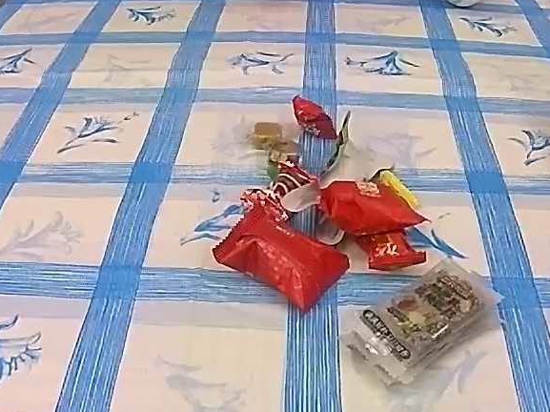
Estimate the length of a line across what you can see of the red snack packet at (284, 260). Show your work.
Physical size ~ 6.5 cm
Edges: (236, 224), (324, 290)
Size in pixels = sqrt((324 - 236)**2 + (290 - 224)**2) = 110 px
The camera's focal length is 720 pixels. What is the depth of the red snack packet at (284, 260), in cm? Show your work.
Depth = focal length * physical size / size in pixels = 720 * 6.5 / 110 = 42.5 cm
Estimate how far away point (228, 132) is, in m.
0.524
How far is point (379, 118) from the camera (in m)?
0.549
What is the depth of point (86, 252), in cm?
41.4
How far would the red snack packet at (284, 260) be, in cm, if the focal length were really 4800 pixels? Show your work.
Depth = focal length * physical size / size in pixels = 4800 * 6.5 / 110 = 283.6 cm
